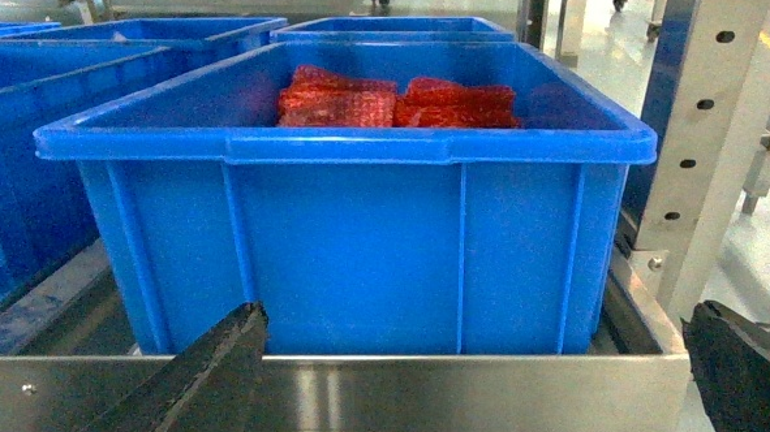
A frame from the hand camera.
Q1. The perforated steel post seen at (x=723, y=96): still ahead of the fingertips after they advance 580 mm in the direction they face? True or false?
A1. false

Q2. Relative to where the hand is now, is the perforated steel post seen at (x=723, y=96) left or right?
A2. right

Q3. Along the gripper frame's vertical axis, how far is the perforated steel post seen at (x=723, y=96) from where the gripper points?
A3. 56 mm down

